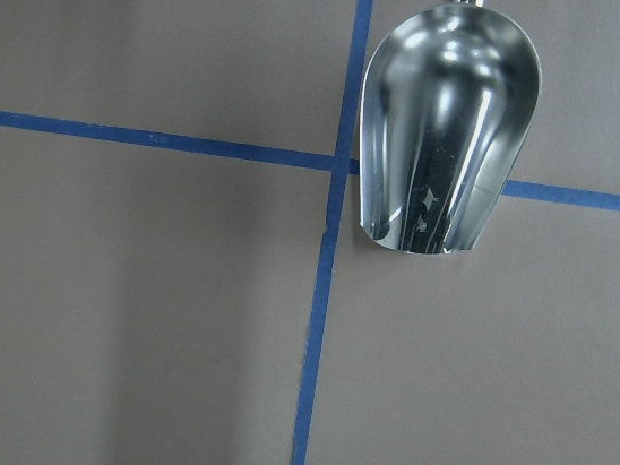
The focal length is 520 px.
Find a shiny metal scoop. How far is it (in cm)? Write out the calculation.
Location: (449, 138)
Edge pixels: (368, 64), (533, 111)
Apparent size = √((533 − 368)² + (111 − 64)²) = 172 px
Actual size ≈ 9.5 cm
Depth = focal length × actual size ÷ apparent size = 520 × 9.5 ÷ 172 = 28.7 cm
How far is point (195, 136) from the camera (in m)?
0.348
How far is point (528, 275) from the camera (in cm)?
33.1
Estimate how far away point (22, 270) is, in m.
0.356
